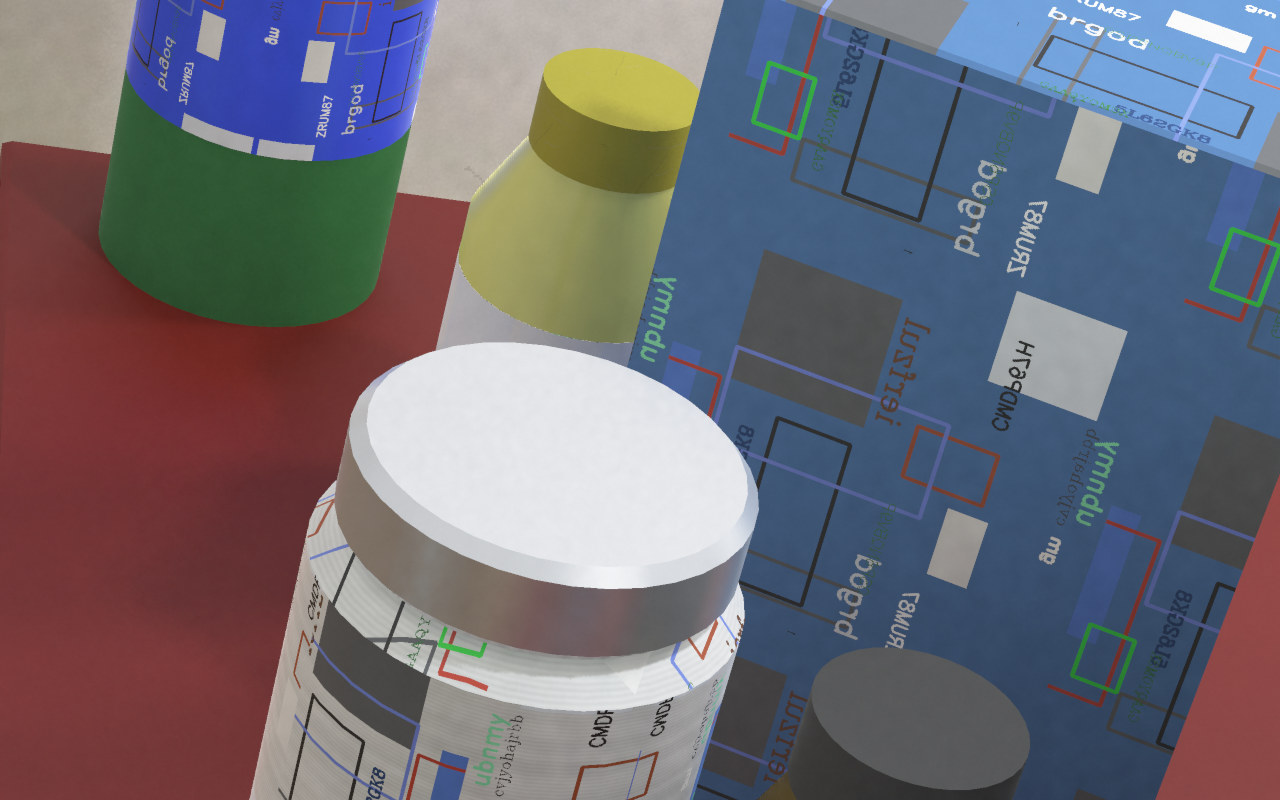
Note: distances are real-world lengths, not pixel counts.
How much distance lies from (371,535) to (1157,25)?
0.163 metres

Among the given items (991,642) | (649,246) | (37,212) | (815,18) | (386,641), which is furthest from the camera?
(37,212)

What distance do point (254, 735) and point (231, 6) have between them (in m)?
0.155

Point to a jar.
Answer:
(513, 589)

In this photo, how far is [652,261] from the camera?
664 millimetres

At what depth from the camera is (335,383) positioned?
2.446ft

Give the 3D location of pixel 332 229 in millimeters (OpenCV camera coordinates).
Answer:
(-63, -35, 751)

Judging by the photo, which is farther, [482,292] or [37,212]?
[37,212]

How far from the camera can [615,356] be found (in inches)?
26.37

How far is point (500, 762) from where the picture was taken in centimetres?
47.9

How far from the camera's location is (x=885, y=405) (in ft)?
1.872

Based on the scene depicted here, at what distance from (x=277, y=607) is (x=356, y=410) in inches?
7.66

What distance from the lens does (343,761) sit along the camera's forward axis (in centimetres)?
48.8

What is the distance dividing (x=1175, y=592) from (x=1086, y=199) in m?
0.067

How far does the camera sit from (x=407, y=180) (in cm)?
90.1

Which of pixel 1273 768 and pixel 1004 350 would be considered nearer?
pixel 1004 350

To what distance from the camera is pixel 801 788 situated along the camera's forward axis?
486 millimetres

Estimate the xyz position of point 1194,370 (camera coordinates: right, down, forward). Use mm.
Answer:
(83, -4, 551)
